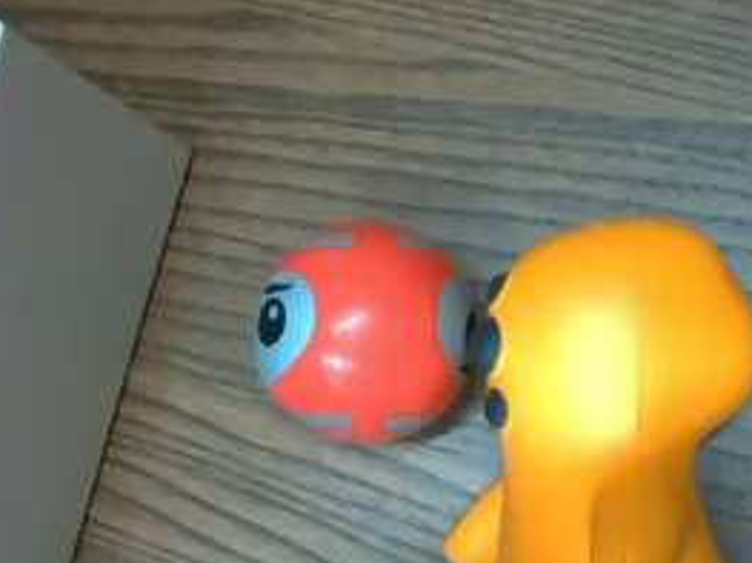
Is the red ball at (364, 304) too wide to fit between gripper fingers that open to 30mm? Write 1 for yes and 0 for no. -> 1
Work out the camera-relative left/right, up/down and forward/back move that takes the red ball at (364, 304) to the spot where the painted eye at (290, 307) is. I need it in millimetres. Positive means right and up and forward. -> [-18, -1, 2]
